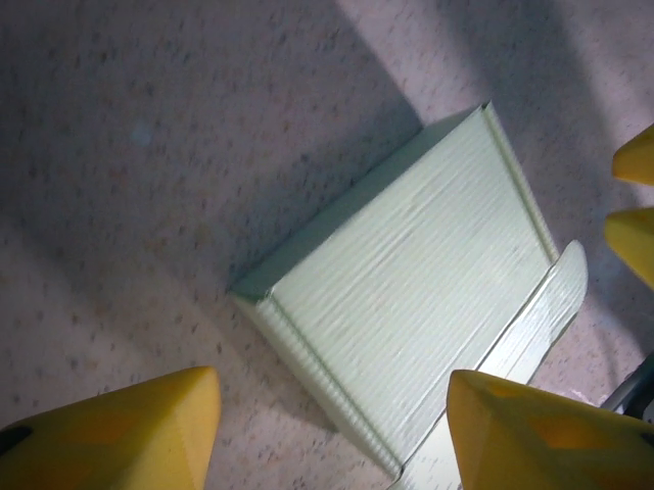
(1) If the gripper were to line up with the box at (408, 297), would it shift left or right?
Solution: right
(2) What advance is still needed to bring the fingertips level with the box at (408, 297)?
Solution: 7.6 centimetres
